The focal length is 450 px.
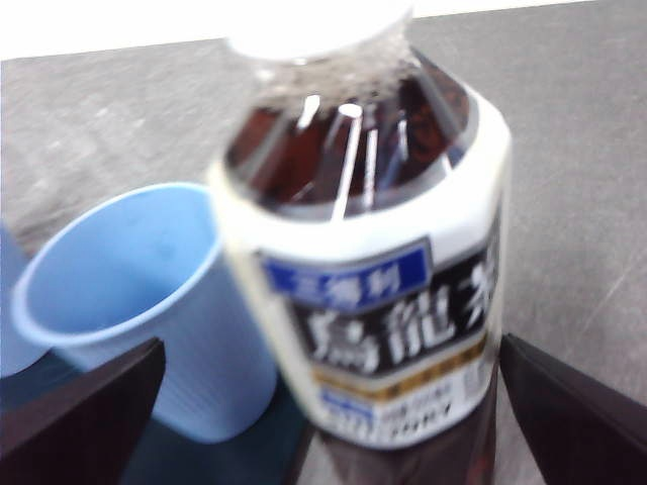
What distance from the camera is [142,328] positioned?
0.496 ft

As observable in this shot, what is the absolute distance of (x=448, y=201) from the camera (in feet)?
0.29

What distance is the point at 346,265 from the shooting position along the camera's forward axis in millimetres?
85

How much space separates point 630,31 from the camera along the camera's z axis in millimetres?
435

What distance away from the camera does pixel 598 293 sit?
0.25 metres

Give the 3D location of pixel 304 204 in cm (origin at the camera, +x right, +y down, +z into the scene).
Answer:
(-0.5, -0.7, 8.9)

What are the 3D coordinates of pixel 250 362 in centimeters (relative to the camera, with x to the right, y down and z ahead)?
(-3.7, 5.5, 20.6)

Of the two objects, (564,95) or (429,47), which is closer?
(564,95)

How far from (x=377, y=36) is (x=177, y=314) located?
11.2cm

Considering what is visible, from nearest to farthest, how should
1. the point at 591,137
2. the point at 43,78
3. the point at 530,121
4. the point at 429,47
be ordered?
the point at 591,137, the point at 530,121, the point at 429,47, the point at 43,78

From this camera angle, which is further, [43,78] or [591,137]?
[43,78]

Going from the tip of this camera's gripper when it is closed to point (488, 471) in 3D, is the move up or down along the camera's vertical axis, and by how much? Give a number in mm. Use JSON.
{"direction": "down", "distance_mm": 64}

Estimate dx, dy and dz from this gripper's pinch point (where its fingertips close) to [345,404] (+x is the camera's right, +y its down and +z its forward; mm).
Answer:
(2, 12, -7)

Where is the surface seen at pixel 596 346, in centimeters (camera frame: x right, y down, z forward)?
(13.1, 5.2, 22.6)

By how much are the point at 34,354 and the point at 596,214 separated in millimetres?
360

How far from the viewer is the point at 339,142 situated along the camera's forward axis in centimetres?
8.8

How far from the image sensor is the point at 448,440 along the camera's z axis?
0.13 meters

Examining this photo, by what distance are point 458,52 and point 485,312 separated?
431mm

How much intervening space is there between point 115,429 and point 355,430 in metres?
0.06

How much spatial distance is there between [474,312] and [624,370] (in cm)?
15.9

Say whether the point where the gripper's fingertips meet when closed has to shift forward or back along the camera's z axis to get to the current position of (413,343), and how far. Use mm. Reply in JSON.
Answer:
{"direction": "back", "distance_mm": 23}

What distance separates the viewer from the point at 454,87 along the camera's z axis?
124 millimetres

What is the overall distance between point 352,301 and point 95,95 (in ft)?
2.01

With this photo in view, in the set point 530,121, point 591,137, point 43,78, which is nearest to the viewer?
point 591,137

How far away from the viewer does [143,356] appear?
11.0 cm

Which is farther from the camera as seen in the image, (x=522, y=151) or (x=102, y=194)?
(x=102, y=194)

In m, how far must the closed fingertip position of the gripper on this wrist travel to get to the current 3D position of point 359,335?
0.03
